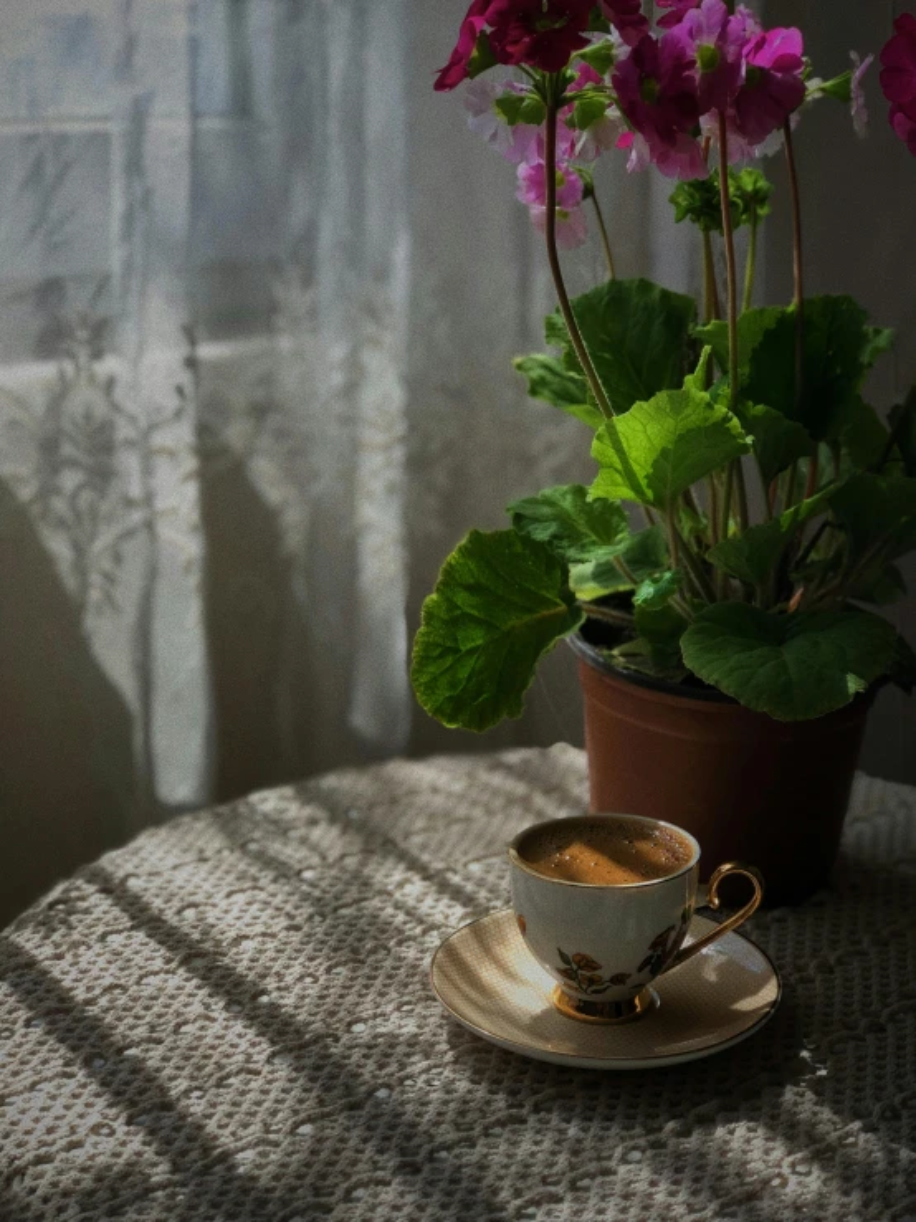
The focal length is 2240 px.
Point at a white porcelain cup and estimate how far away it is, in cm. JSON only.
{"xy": [614, 925], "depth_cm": 76.6}
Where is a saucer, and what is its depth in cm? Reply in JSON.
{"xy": [645, 1044], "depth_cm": 77.3}
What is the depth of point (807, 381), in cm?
88.3
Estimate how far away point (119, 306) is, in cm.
112.2
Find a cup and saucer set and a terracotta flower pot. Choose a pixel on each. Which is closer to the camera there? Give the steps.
Cup and saucer set: at (609, 951), depth ≈ 76.9 cm
Terracotta flower pot: at (723, 771), depth ≈ 87.2 cm
Compare the depths: 76.9 < 87.2
Answer: cup and saucer set
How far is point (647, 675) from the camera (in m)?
0.880
